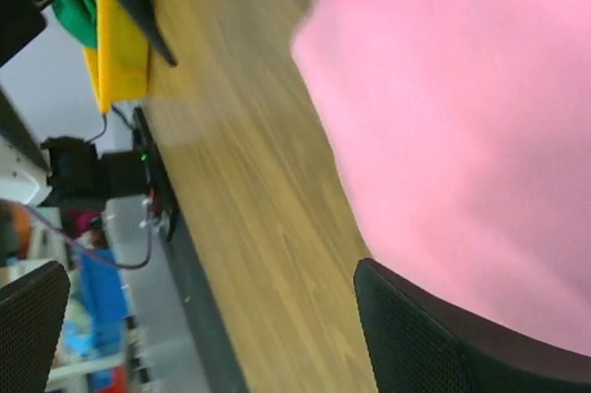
Lining my fingers up with the pink cloth near <465, 44> takes a sideways move of 89 mm to the right.
The forward offset of the pink cloth near <465, 44> from the gripper's fingertips along the approach axis is 76 mm.
